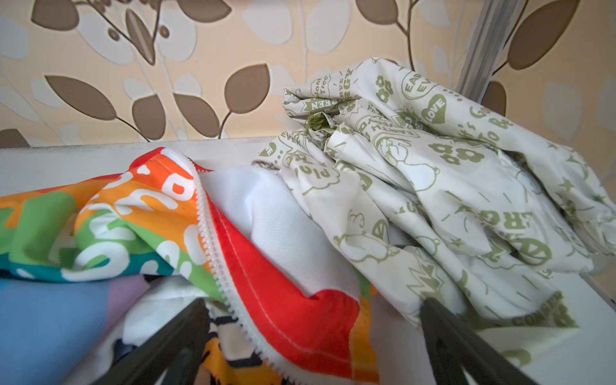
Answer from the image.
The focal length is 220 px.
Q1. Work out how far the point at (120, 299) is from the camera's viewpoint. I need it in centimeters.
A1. 10.5

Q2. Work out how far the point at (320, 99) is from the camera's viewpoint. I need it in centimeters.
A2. 31.9

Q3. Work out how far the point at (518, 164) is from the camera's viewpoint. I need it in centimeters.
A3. 16.6

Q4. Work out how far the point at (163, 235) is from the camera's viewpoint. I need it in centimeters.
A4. 12.2

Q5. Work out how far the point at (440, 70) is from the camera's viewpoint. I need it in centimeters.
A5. 42.0

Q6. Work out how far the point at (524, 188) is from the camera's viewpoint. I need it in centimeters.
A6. 13.8

